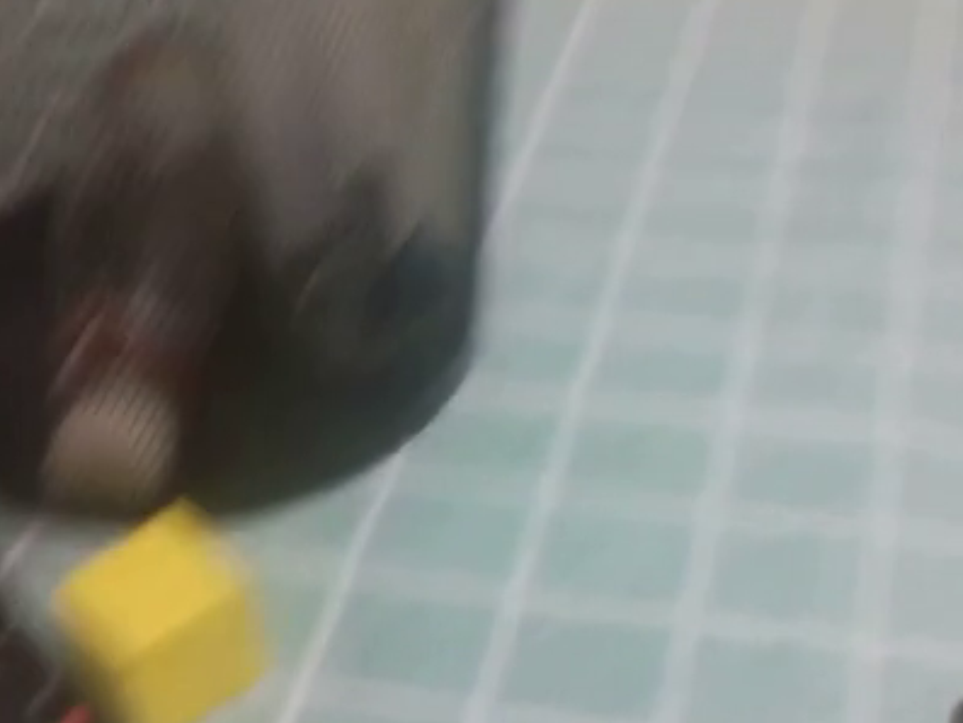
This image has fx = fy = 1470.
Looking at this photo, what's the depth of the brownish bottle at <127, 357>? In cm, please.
38.5
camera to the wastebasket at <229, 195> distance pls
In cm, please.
35.5
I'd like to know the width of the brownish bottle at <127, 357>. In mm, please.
44
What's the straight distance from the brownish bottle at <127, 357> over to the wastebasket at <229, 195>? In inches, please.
2.2
